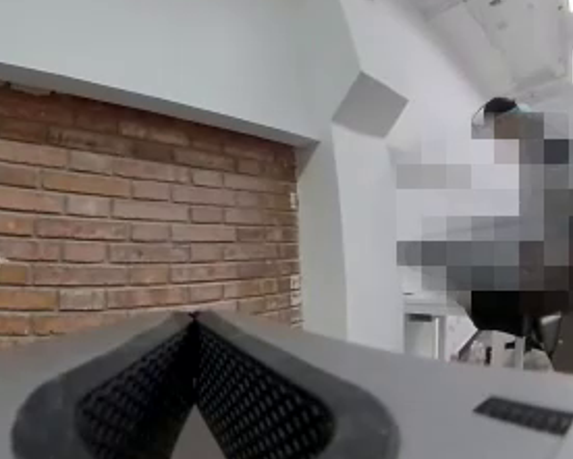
<question>Can you estimate how far the spot at (287,144) is from the spot at (291,7)? Report lengths in mm. No need to be exact.</question>
<answer>Approx. 617 millimetres.</answer>
<question>Say the depth of the spot at (291,7). Report lengths in mm. No need to be exact.</question>
<answer>Approx. 1154 millimetres.</answer>
<question>nearer the camera? the spot at (71,82) or the spot at (397,244)</question>
<answer>The spot at (71,82).</answer>
<question>Tell me how far it is between the spot at (243,158) and the spot at (397,244). Report lengths in mm. No need to be exact.</question>
<answer>Approx. 757 millimetres.</answer>
<question>Camera distance of the spot at (287,144)? Report lengths in mm. No need to be exact.</question>
<answer>Approx. 1255 millimetres.</answer>
<question>Give the depth of the spot at (243,158) relative to the camera. Report lengths in mm. No need to be exact.</question>
<answer>Approx. 1088 millimetres.</answer>
<question>What's the length of the vector from the spot at (71,82) to the spot at (360,140)? Report lengths in mm. No need to be exact.</question>
<answer>Approx. 1077 millimetres.</answer>
